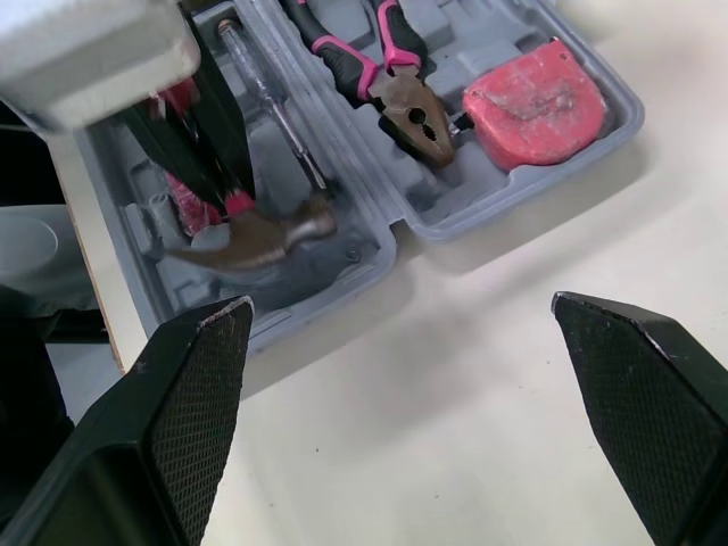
Width-wise, the red tape measure comes in at two inches.
From the lens, the red tape measure is about eight inches away.
Looking at the hammer and the screwdriver, what sits nearer the lens is the hammer.
